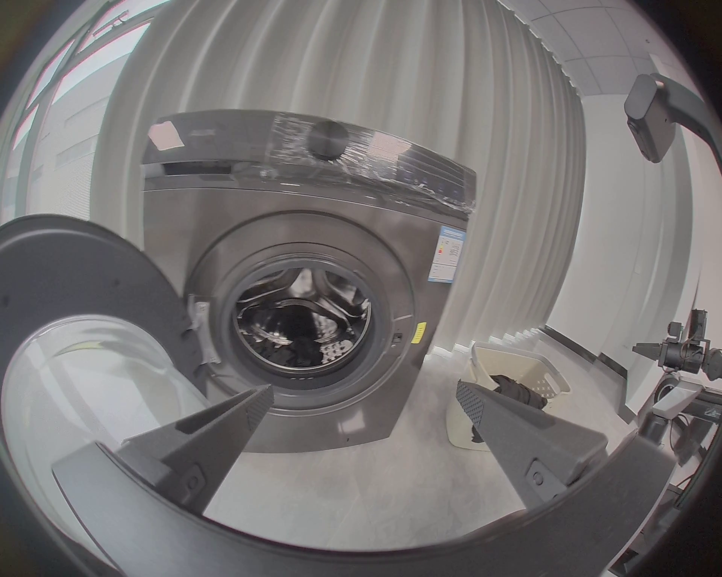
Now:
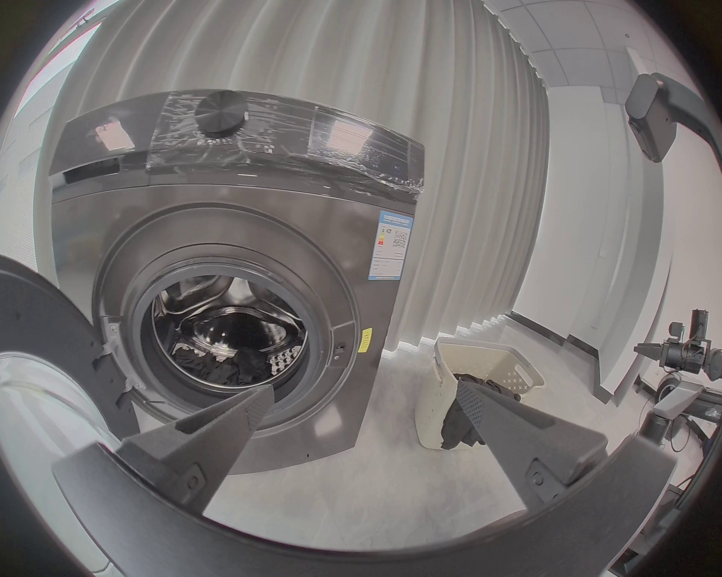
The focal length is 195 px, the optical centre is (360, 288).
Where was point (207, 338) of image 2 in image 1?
[263, 327]
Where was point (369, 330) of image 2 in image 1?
[423, 324]
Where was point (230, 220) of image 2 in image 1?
[328, 225]
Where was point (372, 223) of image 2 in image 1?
[435, 235]
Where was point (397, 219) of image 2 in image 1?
[453, 233]
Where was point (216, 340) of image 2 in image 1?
[271, 329]
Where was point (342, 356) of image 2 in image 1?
[398, 345]
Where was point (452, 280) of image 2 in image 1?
[489, 290]
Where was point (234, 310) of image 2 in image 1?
[292, 302]
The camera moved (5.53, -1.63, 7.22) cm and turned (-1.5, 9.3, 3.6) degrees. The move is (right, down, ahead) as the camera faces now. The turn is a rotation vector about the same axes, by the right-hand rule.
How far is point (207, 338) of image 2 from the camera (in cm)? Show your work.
In image 1: (263, 327)
Lens distortion: too large to triangulate
Depth by eye ~ 50.5 cm
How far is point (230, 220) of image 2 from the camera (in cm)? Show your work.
In image 1: (328, 225)
Lens distortion: too large to triangulate
Depth by eye ~ 19.8 cm
